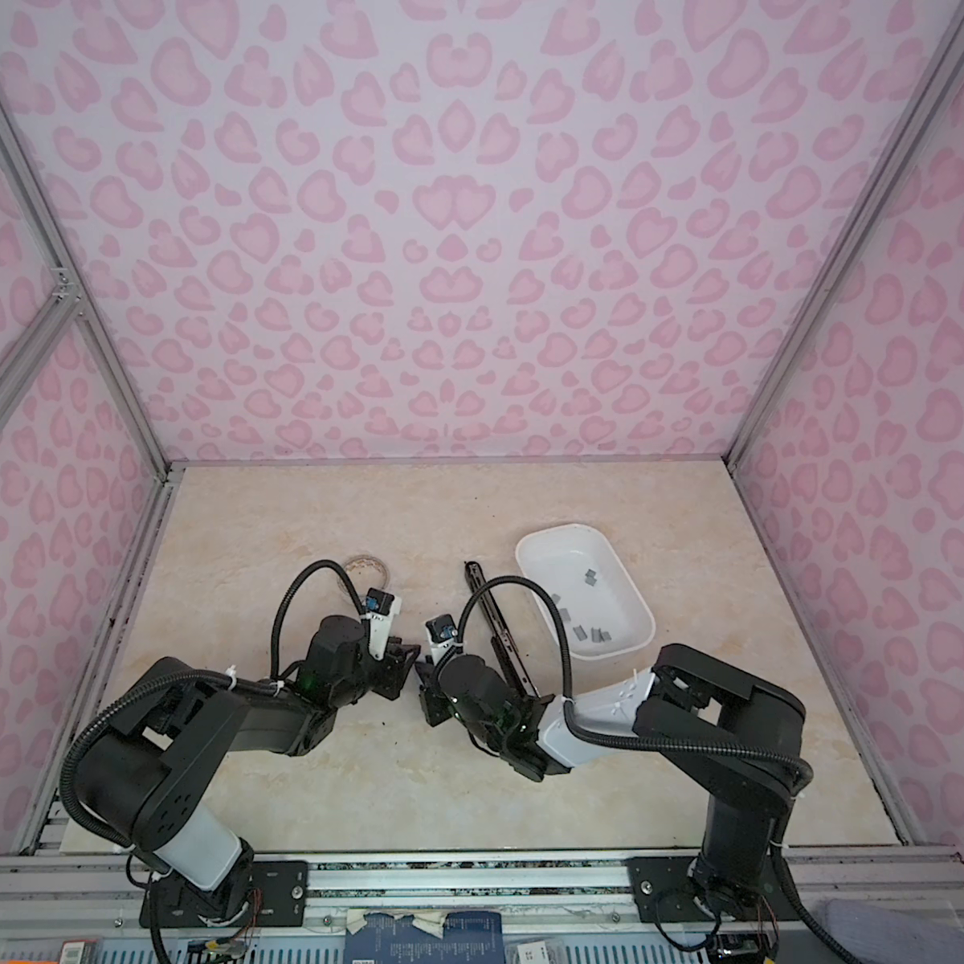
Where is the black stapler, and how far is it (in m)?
(508, 655), 0.933 m
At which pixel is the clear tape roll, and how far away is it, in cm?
(361, 569), 106.5 cm
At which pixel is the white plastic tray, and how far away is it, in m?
(602, 610), 1.008 m
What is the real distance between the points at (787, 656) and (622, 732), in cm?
57.3
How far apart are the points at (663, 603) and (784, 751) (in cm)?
56.3
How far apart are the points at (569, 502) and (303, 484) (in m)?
0.530
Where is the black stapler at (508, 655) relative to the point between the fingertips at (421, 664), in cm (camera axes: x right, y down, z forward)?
13.5, -1.0, 2.1
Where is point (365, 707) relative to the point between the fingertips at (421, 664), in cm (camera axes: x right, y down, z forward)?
-8.5, 6.5, 0.0
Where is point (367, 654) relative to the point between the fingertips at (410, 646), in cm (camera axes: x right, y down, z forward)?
-5.9, -1.0, -9.5
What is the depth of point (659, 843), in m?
0.784
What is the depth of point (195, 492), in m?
1.200
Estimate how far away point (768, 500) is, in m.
1.169
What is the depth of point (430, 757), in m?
0.861
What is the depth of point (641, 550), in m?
1.092
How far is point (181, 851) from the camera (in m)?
0.551
